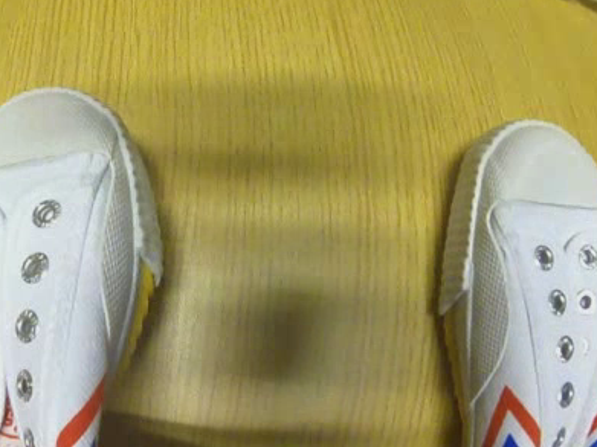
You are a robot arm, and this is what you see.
**Question:** What's the camera depth reading for the wooden table at pixel <300, 72>, in m? Reply in plain English.
**Answer:** From where the picture was taken, the wooden table at pixel <300, 72> is about 0.233 meters away.

**Question:** What distance separates point <162, 203> from the camera, in m? Reply in plain English.
**Answer:** Point <162, 203> sits 0.211 meters from the camera.

**Question:** How far into the scene is point <423, 202>, counting from the camera, in m? Reply in plain English.
**Answer:** From the viewpoint of this photo, point <423, 202> is 0.226 meters away.

